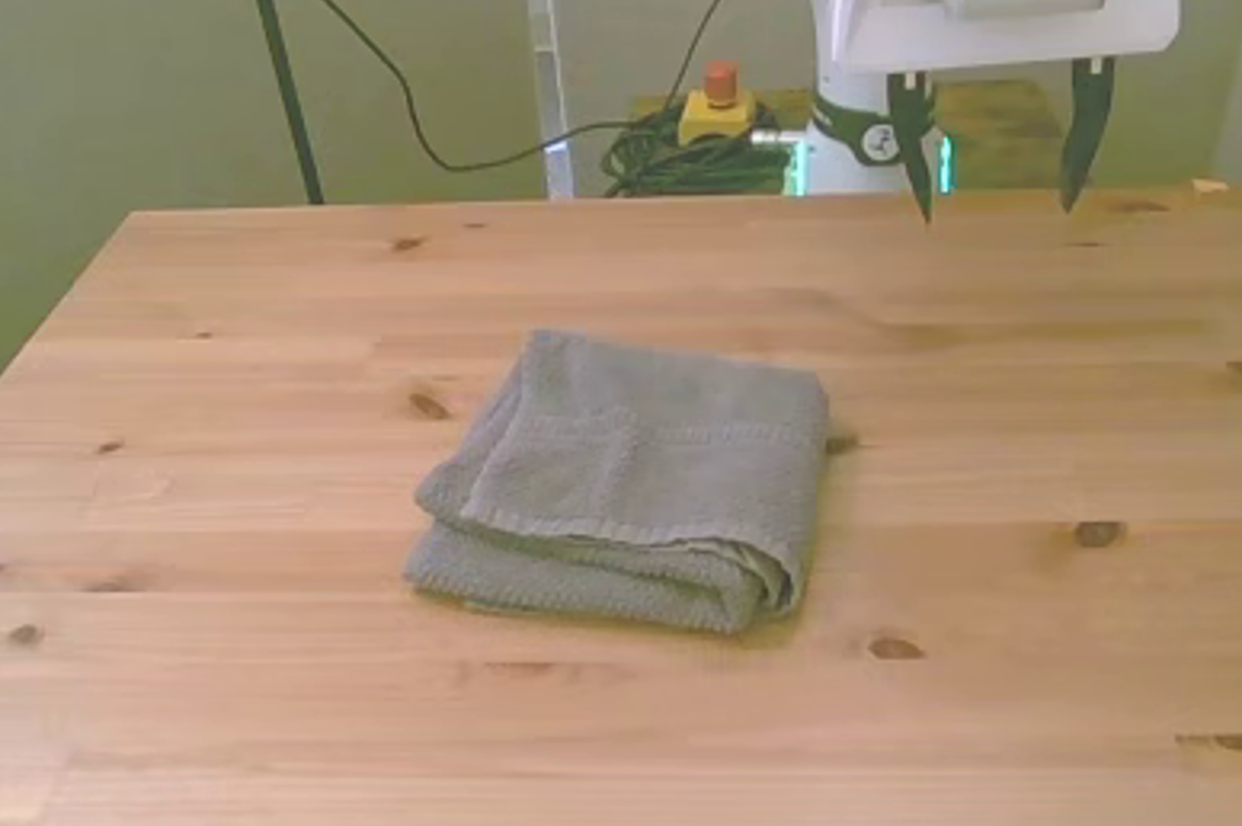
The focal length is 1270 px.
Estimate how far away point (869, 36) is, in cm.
72.0
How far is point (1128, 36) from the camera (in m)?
0.72
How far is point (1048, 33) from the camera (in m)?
0.72
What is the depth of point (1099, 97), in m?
0.74
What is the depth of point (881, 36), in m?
0.72
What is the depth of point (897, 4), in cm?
71.3
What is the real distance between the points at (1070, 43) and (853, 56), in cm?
12.3
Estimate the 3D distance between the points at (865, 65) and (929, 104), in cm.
4.8
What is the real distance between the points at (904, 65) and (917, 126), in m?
0.04
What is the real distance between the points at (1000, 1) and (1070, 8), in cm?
4.0
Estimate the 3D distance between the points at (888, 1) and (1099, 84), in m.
0.14
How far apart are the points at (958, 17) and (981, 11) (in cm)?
1.3
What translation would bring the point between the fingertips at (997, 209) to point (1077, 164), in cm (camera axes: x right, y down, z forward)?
4.2, -2.5, -2.5
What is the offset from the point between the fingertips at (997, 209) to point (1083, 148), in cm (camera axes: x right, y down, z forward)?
4.4, -3.4, -3.0
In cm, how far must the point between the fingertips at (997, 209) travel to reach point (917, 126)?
8.1
